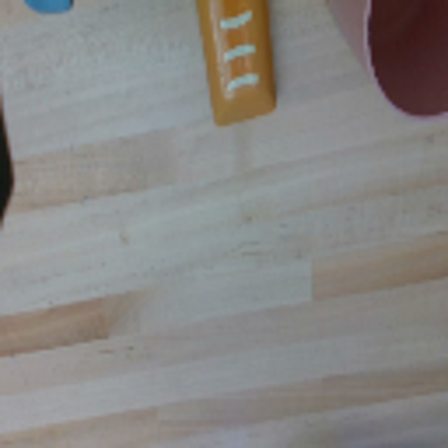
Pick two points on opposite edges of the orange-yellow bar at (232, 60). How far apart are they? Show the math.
True size ≈ 4.2 cm
Opposite edges: (209, 63), (272, 57)
Size in pixels = √((272 − 209)² + (63 − 57)²) = 63 px
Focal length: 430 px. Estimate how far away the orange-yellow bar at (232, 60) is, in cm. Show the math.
Distance = focal length × true size ÷ size in pixels = 430 × 4.2 ÷ 63 = 28.7 cm
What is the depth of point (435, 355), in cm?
39.6
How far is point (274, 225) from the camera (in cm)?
34.8
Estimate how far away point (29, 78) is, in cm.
30.6
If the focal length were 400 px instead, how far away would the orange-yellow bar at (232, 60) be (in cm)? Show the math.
Distance = focal length × true size ÷ size in pixels = 400 × 4.2 ÷ 63 = 26.7 cm
